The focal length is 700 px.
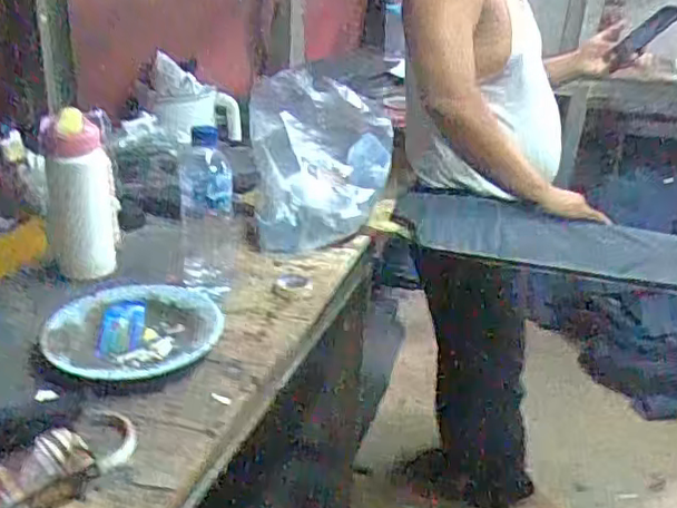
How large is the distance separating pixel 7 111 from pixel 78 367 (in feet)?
1.446

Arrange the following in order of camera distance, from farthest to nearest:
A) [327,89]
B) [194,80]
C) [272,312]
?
1. [194,80]
2. [327,89]
3. [272,312]

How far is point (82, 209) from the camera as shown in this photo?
94.6cm

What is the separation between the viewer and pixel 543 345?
2335 millimetres

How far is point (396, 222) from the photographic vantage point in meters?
1.164

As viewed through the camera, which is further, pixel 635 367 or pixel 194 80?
pixel 635 367

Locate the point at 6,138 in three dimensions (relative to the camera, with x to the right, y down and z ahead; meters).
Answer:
(-0.467, -0.162, 0.981)

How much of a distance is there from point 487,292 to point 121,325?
2.830 ft

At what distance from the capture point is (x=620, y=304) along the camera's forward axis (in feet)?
7.105

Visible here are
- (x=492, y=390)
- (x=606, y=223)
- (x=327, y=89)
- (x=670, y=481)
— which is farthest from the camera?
(x=670, y=481)

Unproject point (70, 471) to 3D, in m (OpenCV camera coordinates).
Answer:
(-0.223, 0.181, 0.582)

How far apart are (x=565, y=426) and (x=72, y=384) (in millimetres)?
1872

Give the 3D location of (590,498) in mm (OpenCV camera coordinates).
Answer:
(670, 650, 1858)

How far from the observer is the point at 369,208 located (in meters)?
1.096

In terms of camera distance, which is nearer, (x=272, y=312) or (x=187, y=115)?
(x=272, y=312)

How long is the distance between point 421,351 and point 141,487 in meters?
1.936

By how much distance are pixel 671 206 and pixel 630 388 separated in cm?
137.5

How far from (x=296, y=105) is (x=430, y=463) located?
111.7cm

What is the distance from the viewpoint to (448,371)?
5.445 ft

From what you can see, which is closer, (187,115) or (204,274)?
(204,274)

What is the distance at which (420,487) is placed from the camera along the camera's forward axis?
173.1cm

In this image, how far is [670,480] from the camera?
6.328 ft

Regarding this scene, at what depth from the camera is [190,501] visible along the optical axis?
604mm
